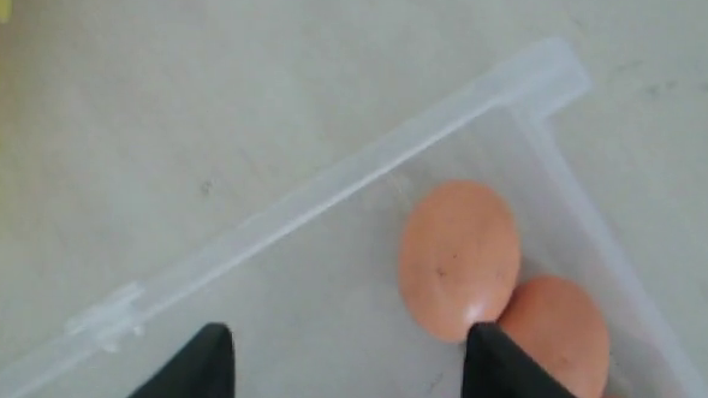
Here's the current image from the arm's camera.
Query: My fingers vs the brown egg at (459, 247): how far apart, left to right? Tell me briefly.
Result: Estimate: 0.035 meters right.
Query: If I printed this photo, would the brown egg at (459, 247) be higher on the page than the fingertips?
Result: Yes.
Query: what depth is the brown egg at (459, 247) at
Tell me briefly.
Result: 0.195 meters, roughly.
